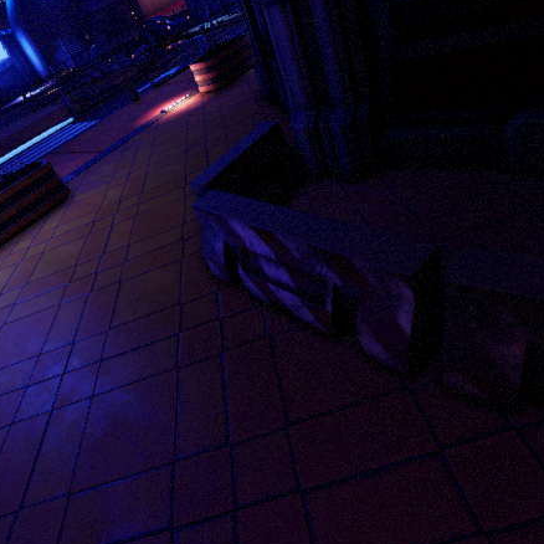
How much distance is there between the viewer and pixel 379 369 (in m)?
3.00

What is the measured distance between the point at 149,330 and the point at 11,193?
5359 millimetres

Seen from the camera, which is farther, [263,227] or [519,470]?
[263,227]

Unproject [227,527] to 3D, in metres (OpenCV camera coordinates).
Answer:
(-0.28, 1.59, 2.50)

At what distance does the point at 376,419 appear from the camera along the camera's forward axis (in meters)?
2.73

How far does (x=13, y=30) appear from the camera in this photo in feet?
116

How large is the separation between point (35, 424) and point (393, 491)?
10.5 feet

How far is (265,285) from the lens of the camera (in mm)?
3636

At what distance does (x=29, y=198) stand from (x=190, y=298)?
17.7 ft

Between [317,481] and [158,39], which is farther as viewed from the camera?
[158,39]

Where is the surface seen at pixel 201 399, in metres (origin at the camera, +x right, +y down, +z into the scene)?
(-0.59, 1.05, 3.28)

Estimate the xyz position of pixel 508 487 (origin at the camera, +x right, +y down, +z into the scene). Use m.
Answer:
(1.27, 1.16, 2.24)

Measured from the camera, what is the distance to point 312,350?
3.31 m

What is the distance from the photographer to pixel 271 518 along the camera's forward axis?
8.08 ft

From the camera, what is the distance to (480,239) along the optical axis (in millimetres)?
3671

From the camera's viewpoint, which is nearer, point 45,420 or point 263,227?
point 263,227

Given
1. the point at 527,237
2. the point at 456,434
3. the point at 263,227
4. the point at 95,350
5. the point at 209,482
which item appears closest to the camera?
the point at 456,434

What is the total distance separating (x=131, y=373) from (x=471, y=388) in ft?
9.41

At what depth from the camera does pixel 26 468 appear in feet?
10.8

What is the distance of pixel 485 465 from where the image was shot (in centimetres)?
235

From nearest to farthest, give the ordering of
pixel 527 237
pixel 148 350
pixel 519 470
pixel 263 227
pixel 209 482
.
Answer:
pixel 519 470
pixel 209 482
pixel 263 227
pixel 527 237
pixel 148 350

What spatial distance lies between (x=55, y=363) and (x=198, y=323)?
1707 millimetres

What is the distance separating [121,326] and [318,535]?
297 centimetres
